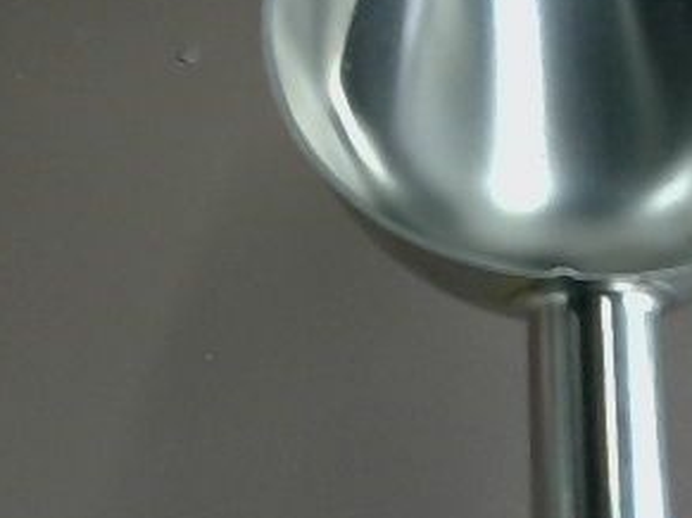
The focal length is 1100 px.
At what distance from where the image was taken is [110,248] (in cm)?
35.0

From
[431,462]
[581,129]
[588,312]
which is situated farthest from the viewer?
[431,462]

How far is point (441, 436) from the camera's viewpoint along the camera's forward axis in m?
0.333

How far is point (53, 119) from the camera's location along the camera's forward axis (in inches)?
14.02

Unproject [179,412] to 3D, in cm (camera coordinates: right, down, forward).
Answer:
(-4.8, 4.5, 34.2)

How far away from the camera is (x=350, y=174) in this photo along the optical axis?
0.146 meters

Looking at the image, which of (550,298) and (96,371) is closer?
(550,298)

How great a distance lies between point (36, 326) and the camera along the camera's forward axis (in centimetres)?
34.9

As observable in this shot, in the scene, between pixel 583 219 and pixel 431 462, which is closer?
pixel 583 219

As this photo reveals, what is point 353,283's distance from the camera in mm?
341

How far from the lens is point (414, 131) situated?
0.147 meters

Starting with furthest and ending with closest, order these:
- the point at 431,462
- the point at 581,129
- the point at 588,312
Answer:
the point at 431,462, the point at 581,129, the point at 588,312

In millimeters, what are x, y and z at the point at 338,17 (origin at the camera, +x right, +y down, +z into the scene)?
(-1, -34, 155)

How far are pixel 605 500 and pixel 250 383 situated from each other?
0.236m

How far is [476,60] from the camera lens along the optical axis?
5.93 inches

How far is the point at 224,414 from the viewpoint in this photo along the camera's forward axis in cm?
34.0

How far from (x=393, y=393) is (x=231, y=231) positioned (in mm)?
70

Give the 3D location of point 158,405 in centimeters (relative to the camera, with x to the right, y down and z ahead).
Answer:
(-5.5, 4.3, 34.2)

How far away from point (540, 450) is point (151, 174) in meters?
0.251

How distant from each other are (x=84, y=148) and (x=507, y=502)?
0.553 ft

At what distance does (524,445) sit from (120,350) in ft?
0.407

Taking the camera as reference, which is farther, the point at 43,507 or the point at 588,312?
the point at 43,507
